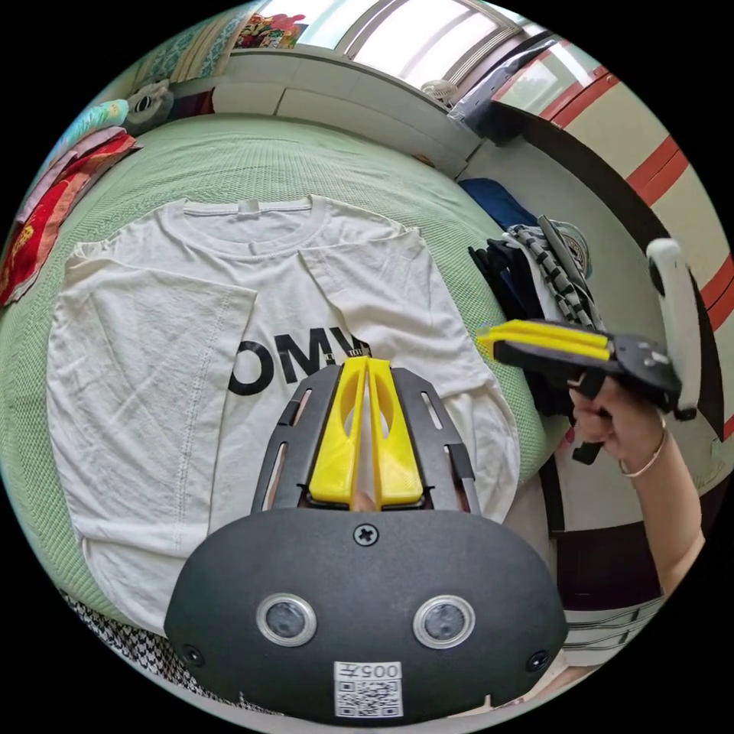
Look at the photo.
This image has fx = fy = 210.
Question: What's the as-the-crow-flies distance from the spot at pixel 218,332 to the spot at pixel 324,482, in mm? Format: JSON
Answer: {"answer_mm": 162}

Question: Which is more close to camera, the spot at pixel 483,248 or the spot at pixel 218,332? Format: JSON
Answer: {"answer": "spot at pixel 218,332"}

Question: How far off is the spot at pixel 485,313 from whoever took this picture, in mm? Format: JSON
Answer: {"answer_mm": 368}

Question: Looking at this photo, is the spot at pixel 342,193 farther from the camera than the spot at pixel 537,485? Format: JSON
Answer: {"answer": false}

